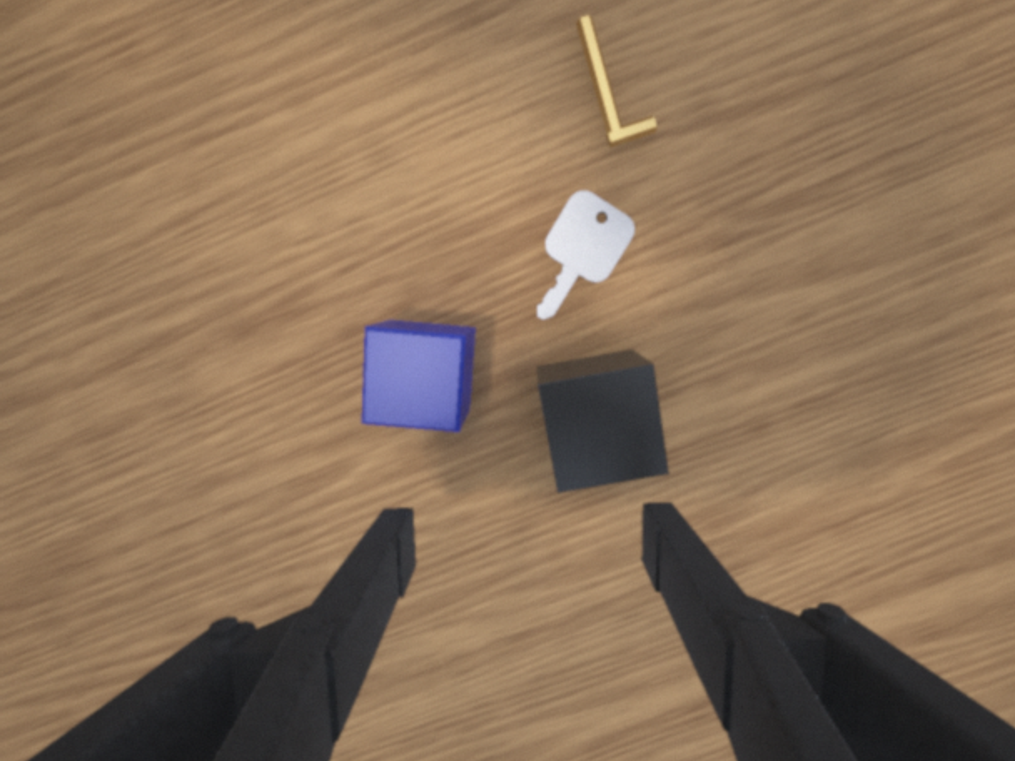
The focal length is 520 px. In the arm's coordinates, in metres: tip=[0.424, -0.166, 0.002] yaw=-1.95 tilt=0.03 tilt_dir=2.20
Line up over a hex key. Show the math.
Hex key: at (605, 90)
Going straight down, the gripper lands at: (529, 479)
Error right in the picture ≈ 0.026 m
Error up in the picture ≈ 0.132 m
Picture right, in the arm's axes = (cos(yaw), sin(yaw)) = (cos(-1.95), sin(-1.95)) = (-0.370, -0.929)
Picture up, in the arm's axes = (-sin(yaw), cos(yaw)) = (0.929, -0.370)
Move = error right × picture right + error up × picture up = 0.026 × (-0.370, -0.929) + 0.132 × (0.929, -0.370) = (0.113, -0.073) m
New position = tip + move = (0.424, -0.166) + (0.113, -0.073) = (0.537, -0.239) m
Length of the move = √(0.113² + (-0.073)²) = 0.135 m
Lined up already (within 0.02 m)? 0.135 ≥ 0.02, so no
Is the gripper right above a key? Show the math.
Key: at (585, 244)
Going straight down, the gripper lands at: (529, 479)
Error right in the picture ≈ 0.020 m
Error up in the picture ≈ 0.084 m
Picture right, in the arm's axes = (cos(yaw), sin(yaw)) = (cos(-1.95), sin(-1.95)) = (-0.370, -0.929)
Picture up, in the arm's axes = (-sin(yaw), cos(yaw)) = (0.929, -0.370)
Move = error right × picture right + error up × picture up = 0.020 × (-0.370, -0.929) + 0.084 × (0.929, -0.370) = (0.071, -0.050) m
New position = tip + move = (0.424, -0.166) + (0.071, -0.050) = (0.495, -0.216) m
Length of the move = √(0.071² + (-0.050)²) = 0.087 m
Lined up (within 0.02 m)? 0.087 ≥ 0.02, so no
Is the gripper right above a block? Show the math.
Block: at (603, 419)
Going straight down, the gripper lands at: (529, 479)
Error right in the picture ≈ 0.022 m
Error up in the picture ≈ 0.031 m
Picture right, in the arm's axes = (cos(yaw), sin(yaw)) = (cos(-1.95), sin(-1.95)) = (-0.370, -0.929)
Picture up, in the arm's axes = (-sin(yaw), cos(yaw)) = (0.929, -0.370)
Move = error right × picture right + error up × picture up = 0.022 × (-0.370, -0.929) + 0.031 × (0.929, -0.370) = (0.021, -0.032) m
New position = tip + move = (0.424, -0.166) + (0.021, -0.032) = (0.445, -0.198) m
Length of the move = √(0.021² + (-0.032)²) = 0.038 m
Lined up (within 0.02 m)? 0.038 ≥ 0.02, so no
